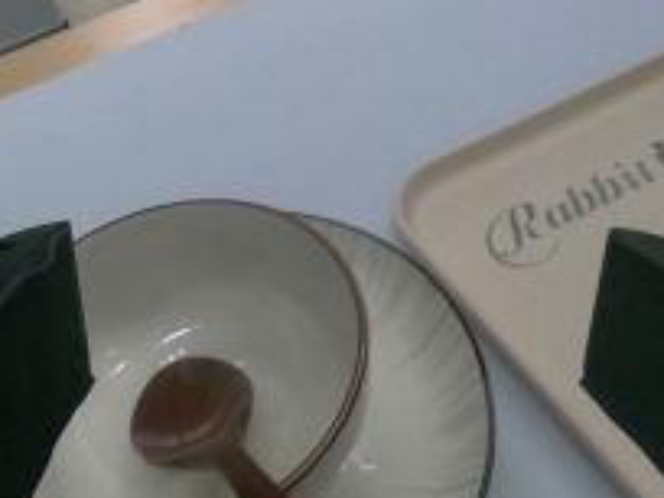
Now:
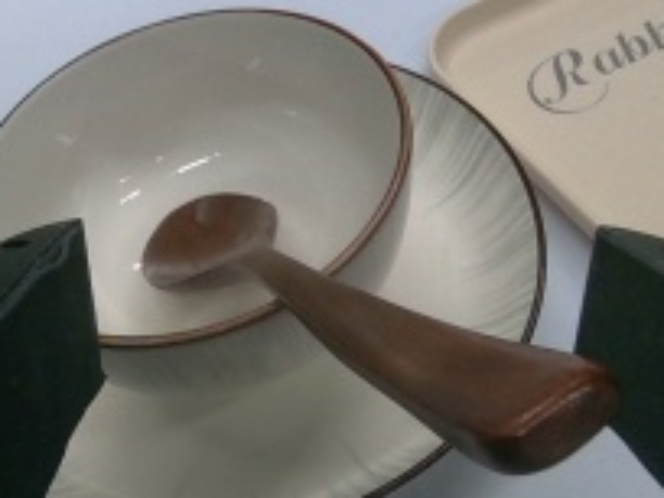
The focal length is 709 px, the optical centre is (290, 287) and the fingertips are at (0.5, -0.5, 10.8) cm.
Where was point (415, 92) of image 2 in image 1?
[376, 266]
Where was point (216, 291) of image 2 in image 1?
[195, 473]
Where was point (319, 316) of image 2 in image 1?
out of view
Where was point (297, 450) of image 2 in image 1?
out of view
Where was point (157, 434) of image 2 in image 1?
out of view
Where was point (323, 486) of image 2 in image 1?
out of view
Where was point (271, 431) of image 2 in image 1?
out of view
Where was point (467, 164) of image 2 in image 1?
[427, 328]
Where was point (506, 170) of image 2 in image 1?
[462, 339]
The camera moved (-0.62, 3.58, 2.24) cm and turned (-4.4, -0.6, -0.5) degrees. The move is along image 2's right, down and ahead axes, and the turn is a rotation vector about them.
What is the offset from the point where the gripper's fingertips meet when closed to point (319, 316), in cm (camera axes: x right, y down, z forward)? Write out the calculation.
Same point in image 1: out of view, so can't triangulate
Depth by eye ≈ 12.0 cm
Right of the camera = (x - centre x) * depth / focal length = (319 - 290) * 12.0 / 709 = 0.5 cm
Down from the camera = (y - centre y) * depth / focal length = (316 - 287) * 12.0 / 709 = 0.5 cm
From the fingertips = (right, down, depth) - fingertips = (0.5, 0.5, 12.0) - (0.5, -0.5, 10.8) = (0.0, 1.0, 1.2) cm
Between the fingers? maybe
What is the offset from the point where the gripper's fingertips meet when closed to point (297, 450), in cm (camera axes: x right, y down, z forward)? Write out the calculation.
Same point in image 1: out of view, so can't triangulate
Depth by eye ≈ 19.2 cm
Right of the camera = (x - centre x) * depth / focal length = (297 - 290) * 19.2 / 709 = 0.2 cm
Down from the camera = (y - centre y) * depth / focal length = (450 - 287) * 19.2 / 709 = 4.4 cm
From the fingertips = (right, down, depth) - fingertips = (0.2, 4.4, 19.2) - (0.5, -0.5, 10.8) = (-0.3, 4.9, 8.4) cm
Between the fingers? no
